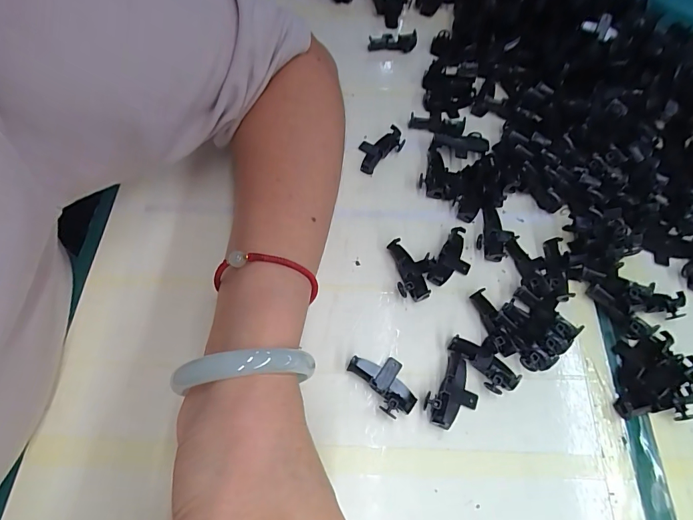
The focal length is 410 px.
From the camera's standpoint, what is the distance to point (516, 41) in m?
0.337

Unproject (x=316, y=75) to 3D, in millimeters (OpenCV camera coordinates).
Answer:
(-17, -105, 232)

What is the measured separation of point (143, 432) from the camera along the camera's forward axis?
0.215 meters

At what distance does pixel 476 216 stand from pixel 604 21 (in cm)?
19.6

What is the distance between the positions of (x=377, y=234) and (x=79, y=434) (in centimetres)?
20.3

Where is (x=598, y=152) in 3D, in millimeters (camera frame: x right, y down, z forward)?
(181, -77, 293)

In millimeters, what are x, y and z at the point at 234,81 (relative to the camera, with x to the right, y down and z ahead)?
(-59, -94, 216)

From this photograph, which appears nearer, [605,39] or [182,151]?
[182,151]

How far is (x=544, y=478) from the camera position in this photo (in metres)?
0.216

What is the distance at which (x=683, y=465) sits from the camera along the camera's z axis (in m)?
0.222

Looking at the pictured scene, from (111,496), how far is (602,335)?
288mm

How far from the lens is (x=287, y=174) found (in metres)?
0.209

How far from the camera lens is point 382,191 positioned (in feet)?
0.965

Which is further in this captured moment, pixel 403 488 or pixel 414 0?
pixel 414 0

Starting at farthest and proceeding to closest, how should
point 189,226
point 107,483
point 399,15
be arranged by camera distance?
point 399,15 → point 189,226 → point 107,483

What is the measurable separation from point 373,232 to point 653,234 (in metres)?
0.192

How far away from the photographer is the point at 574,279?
267 millimetres

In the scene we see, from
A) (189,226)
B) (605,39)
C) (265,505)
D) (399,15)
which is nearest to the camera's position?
(265,505)

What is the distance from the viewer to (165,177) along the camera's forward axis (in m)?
0.277

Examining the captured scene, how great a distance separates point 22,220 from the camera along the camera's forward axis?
168 millimetres

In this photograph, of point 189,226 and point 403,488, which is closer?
point 403,488

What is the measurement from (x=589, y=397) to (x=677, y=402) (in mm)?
44

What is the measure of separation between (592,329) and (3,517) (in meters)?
0.333
